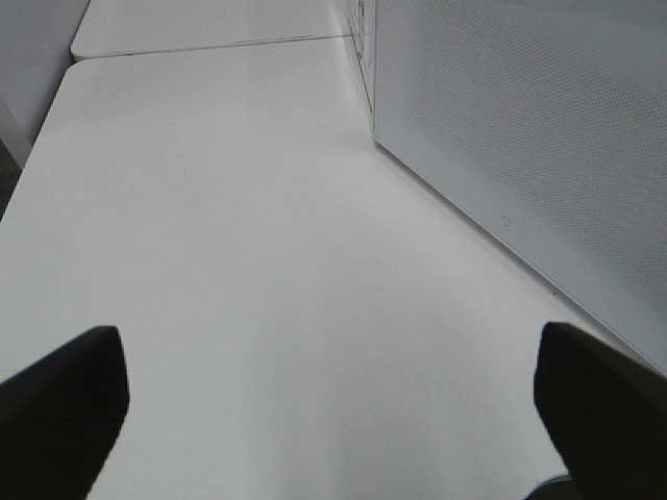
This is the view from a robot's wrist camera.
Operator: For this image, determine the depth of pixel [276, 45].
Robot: 72.9 centimetres
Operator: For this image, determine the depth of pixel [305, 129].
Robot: 59.4 centimetres
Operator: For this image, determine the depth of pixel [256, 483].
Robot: 33.7 centimetres
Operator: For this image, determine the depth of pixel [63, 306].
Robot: 44.0 centimetres
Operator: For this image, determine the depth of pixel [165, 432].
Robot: 36.3 centimetres
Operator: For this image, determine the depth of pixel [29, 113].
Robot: 62.2 centimetres
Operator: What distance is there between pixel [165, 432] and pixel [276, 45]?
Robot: 54.4 centimetres
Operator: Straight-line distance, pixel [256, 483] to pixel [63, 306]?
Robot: 23.0 centimetres
